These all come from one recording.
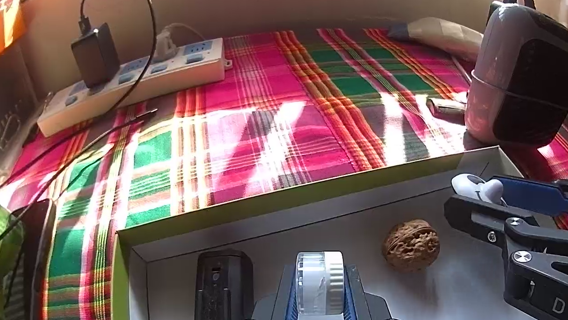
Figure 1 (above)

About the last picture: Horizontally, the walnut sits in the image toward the right.
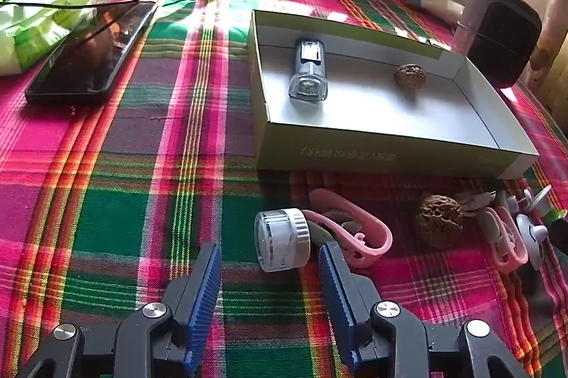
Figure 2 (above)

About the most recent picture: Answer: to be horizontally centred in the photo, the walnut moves left.
